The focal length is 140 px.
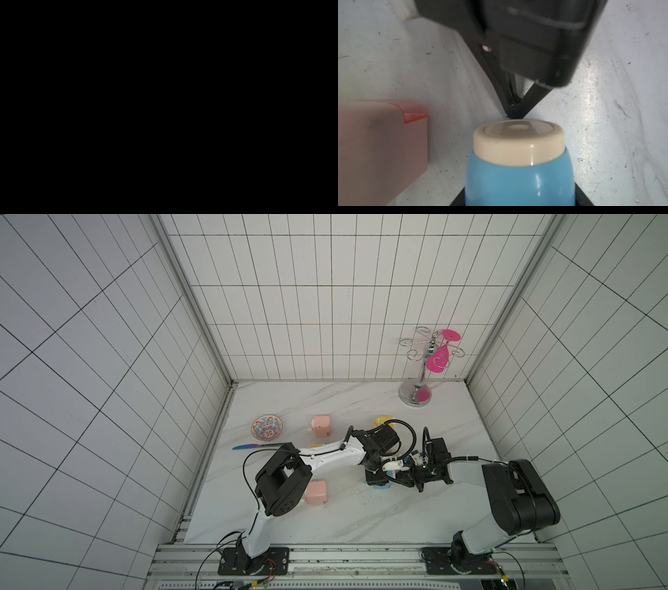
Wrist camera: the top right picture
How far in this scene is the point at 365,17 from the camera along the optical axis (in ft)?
0.440

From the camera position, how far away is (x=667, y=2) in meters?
0.114

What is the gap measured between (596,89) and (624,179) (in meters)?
0.089

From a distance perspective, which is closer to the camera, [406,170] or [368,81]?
[406,170]

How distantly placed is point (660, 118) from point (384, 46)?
10.27 inches

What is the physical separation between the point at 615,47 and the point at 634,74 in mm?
29

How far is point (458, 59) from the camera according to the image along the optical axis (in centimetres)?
13.1

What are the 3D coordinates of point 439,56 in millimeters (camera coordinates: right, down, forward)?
(-56, -39, 132)

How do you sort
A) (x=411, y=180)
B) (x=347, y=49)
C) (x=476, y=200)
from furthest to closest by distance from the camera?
(x=347, y=49)
(x=411, y=180)
(x=476, y=200)

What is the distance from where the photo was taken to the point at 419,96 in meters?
0.137

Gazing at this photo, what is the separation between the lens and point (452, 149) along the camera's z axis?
139 mm

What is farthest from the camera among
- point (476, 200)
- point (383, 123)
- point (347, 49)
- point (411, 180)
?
point (347, 49)

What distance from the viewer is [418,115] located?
0.415 ft

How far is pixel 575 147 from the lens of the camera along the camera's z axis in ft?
0.427

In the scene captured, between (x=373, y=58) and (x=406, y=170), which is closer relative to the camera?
(x=406, y=170)

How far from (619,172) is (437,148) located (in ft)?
0.582

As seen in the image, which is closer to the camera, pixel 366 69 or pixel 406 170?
pixel 406 170

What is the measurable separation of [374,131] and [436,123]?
5.1 cm

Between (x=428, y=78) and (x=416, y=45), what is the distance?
0.095ft

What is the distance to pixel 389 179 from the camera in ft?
0.325

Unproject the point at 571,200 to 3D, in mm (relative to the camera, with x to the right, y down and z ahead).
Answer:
(31, 41, 62)

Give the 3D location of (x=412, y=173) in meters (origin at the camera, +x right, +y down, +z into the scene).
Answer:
(-0.073, 0.054, 0.120)

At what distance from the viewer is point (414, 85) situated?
0.136 metres
